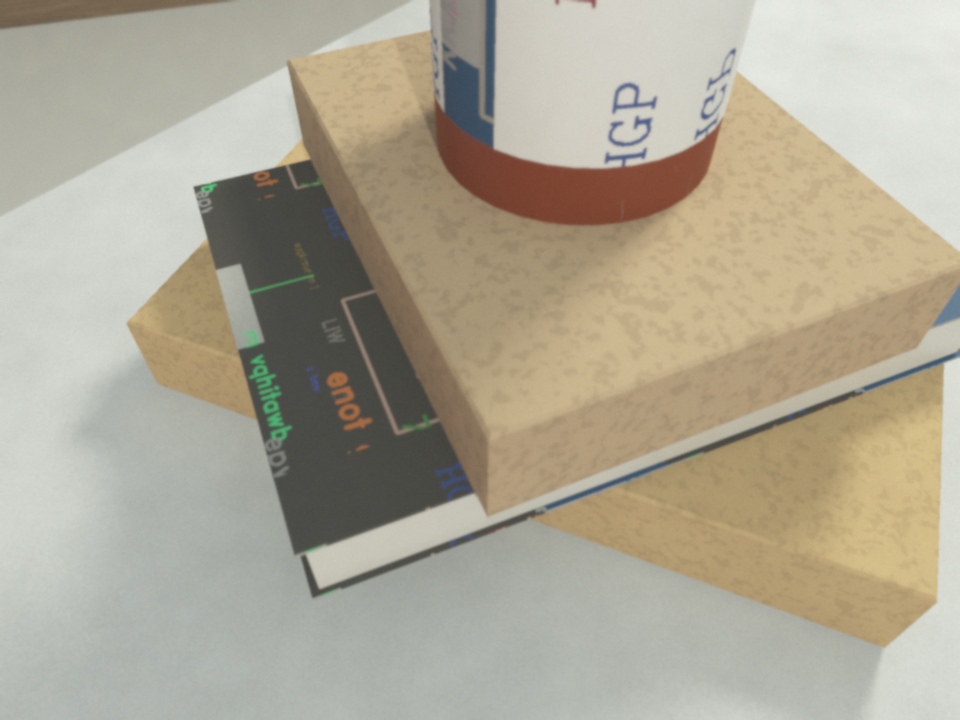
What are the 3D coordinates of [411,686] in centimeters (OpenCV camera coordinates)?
(-1.6, 7.7, 18.1)

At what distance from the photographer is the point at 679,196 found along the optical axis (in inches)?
6.65

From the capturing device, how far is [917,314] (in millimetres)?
166

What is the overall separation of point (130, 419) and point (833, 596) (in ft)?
0.644

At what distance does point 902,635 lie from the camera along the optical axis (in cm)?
18.8

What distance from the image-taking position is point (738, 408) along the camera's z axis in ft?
0.535

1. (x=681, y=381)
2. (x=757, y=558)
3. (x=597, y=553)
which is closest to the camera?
(x=681, y=381)

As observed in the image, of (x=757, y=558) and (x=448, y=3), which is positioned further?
(x=757, y=558)

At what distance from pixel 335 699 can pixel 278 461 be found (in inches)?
2.40

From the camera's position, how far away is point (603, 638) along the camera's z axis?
0.616 ft

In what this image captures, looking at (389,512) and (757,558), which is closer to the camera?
(389,512)

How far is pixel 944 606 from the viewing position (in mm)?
193

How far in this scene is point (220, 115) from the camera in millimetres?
332

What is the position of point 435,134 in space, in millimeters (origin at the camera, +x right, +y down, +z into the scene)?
(-11, -55, 187)

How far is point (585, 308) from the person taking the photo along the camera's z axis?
150mm

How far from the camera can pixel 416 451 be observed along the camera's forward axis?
6.38 inches

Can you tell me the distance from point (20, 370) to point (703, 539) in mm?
209

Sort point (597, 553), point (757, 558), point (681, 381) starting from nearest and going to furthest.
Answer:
point (681, 381) → point (757, 558) → point (597, 553)

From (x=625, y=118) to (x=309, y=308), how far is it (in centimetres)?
8.8

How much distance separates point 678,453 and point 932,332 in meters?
0.071

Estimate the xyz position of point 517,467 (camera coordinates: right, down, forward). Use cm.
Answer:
(0.7, 2.0, 14.2)
